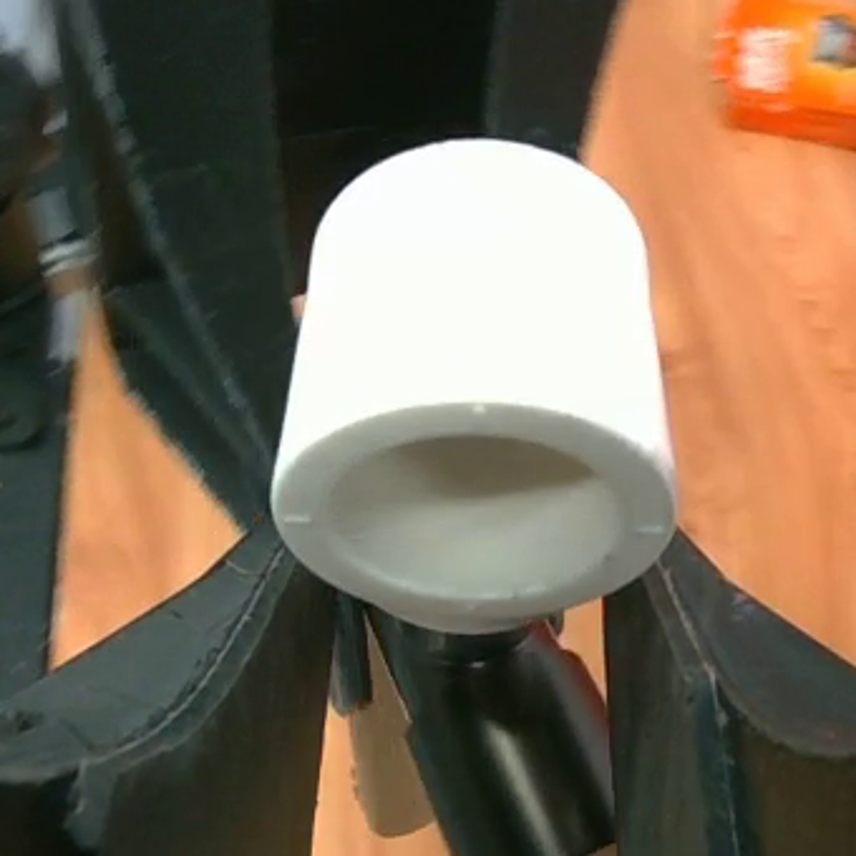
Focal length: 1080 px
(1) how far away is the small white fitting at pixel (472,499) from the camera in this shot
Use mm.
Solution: 103 mm
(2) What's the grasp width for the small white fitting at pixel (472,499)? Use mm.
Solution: 32 mm
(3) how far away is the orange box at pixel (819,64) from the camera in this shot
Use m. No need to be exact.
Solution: 0.65 m
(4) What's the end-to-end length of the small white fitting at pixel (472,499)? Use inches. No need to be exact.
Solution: 2 in
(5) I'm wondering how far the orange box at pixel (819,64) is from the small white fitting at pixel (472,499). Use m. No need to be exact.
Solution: 0.62 m
